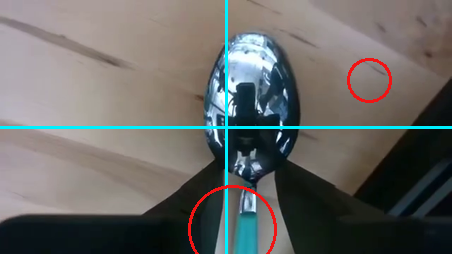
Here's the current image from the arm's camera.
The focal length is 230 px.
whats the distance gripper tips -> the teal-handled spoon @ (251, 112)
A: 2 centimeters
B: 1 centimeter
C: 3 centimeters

C

